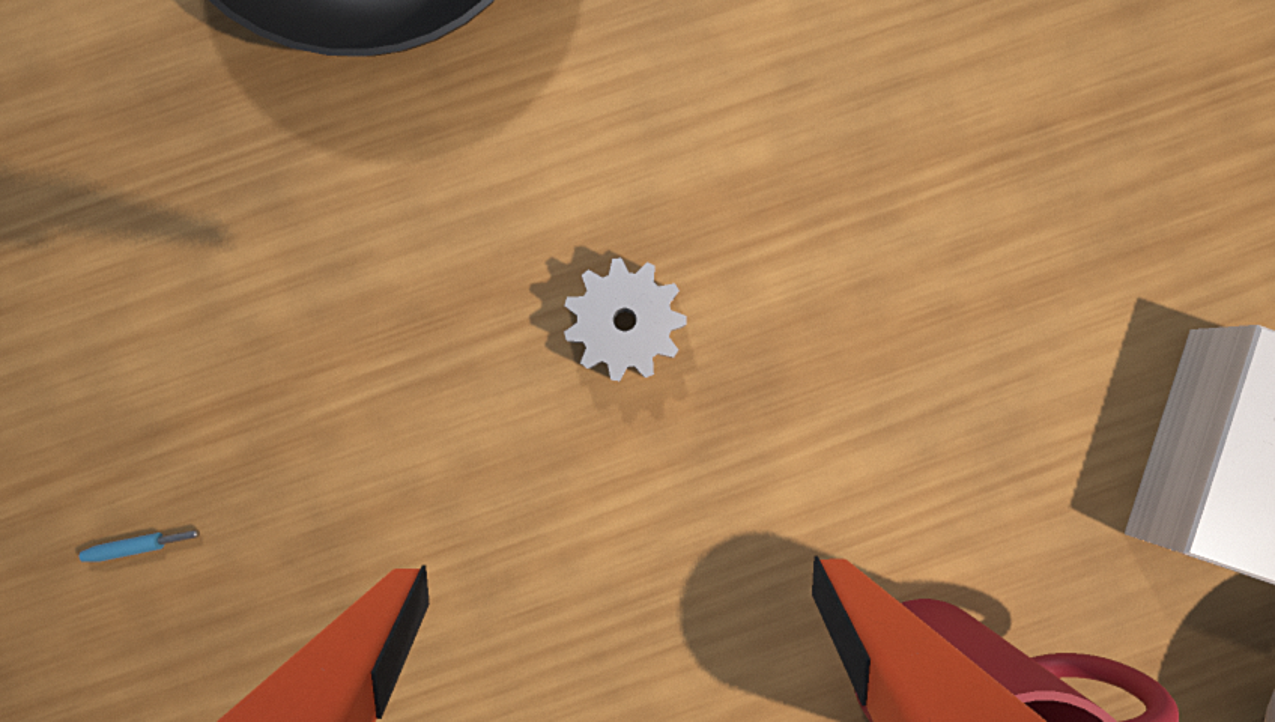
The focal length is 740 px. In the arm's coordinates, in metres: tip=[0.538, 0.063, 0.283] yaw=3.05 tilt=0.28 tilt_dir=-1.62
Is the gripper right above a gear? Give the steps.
Gear: pixel (624, 298)
Where the gripper would land: (626, 443)
Offset right in the image ≈ 0.001 m
Offset up in the image ≈ 0.066 m
Image right, in the arm's axes = (cos(yaw), sin(yaw)) = (cos(3.05), sin(3.05)) = (-0.996, 0.091)
Image up, in the arm's axes = (-sin(yaw), cos(yaw)) = (-0.091, -0.996)
Move = offset right · image right + offset up · image up = 0.001 · (-0.996, 0.091) + 0.066 · (-0.091, -0.996) = (-0.007, -0.066) m
New position = tip + move = (0.538, 0.063) + (-0.007, -0.066) = (0.531, -0.003) m
Length of the move = √((-0.007)² + (-0.066)²) = 0.066 m
Lined up (within 0.02 m)? 0.066 ≥ 0.02, so no
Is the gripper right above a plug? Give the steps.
Plug: pixel (134, 546)
Where the gripper would land: (626, 443)
Offset right in the image ≈ -0.224 m
Offset up in the image ≈ -0.042 m
Image right, in the arm's axes = (cos(yaw), sin(yaw)) = (cos(3.05), sin(3.05)) = (-0.996, 0.091)
Image up, in the arm's axes = (-sin(yaw), cos(yaw)) = (-0.091, -0.996)
Move = offset right · image right + offset up · image up = -0.224 · (-0.996, 0.091) + (-0.042) · (-0.091, -0.996) = (0.227, 0.021) m
New position = tip + move = (0.538, 0.063) + (0.227, 0.021) = (0.765, 0.084) m
Length of the move = √(0.227² + 0.021²) = 0.228 m
Lined up (within 0.02 m)? 0.228 ≥ 0.02, so no
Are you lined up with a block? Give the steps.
Block: pixel (1215, 455)
Where the gripper would land: (626, 443)
Offset right in the image ≈ 0.249 m
Offset up in the image ≈ -0.005 m
Image right, in the arm's axes = (cos(yaw), sin(yaw)) = (cos(3.05), sin(3.05)) = (-0.996, 0.091)
Image up, in the arm's axes = (-sin(yaw), cos(yaw)) = (-0.091, -0.996)
Move = offset right · image right + offset up · image up = 0.249 · (-0.996, 0.091) + (-0.005) · (-0.091, -0.996) = (-0.248, 0.028) m
New position = tip + move = (0.538, 0.063) + (-0.248, 0.028) = (0.290, 0.091) m
Length of the move = √((-0.248)² + 0.028²) = 0.250 m
Lined up (within 0.02 m)? 0.250 ≥ 0.02, so no
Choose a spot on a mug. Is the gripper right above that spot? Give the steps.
Mug: pixel (1036, 677)
Where the gripper would land: (626, 443)
Offset right in the image ≈ 0.143 m
Offset up in the image ≈ -0.075 m
Image right, in the arm's axes = (cos(yaw), sin(yaw)) = (cos(3.05), sin(3.05)) = (-0.996, 0.091)
Image up, in the arm's axes = (-sin(yaw), cos(yaw)) = (-0.091, -0.996)
Move = offset right · image right + offset up · image up = 0.143 · (-0.996, 0.091) + (-0.075) · (-0.091, -0.996) = (-0.136, 0.088) m
New position = tip + move = (0.538, 0.063) + (-0.136, 0.088) = (0.402, 0.151) m
Length of the move = √((-0.136)² + 0.088²) = 0.162 m
Lined up (within 0.02 m)? 0.162 ≥ 0.02, so no
